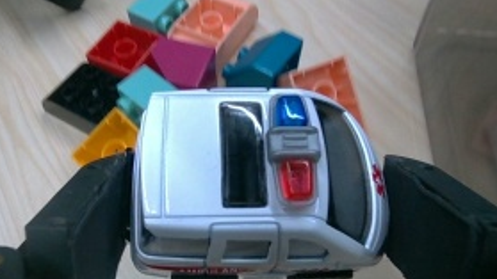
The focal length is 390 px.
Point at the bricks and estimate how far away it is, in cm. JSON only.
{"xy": [202, 48], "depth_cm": 20.1}
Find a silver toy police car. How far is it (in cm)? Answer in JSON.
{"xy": [259, 191], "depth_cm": 8.0}
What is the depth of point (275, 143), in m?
0.078
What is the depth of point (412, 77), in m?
0.228
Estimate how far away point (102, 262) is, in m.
0.076
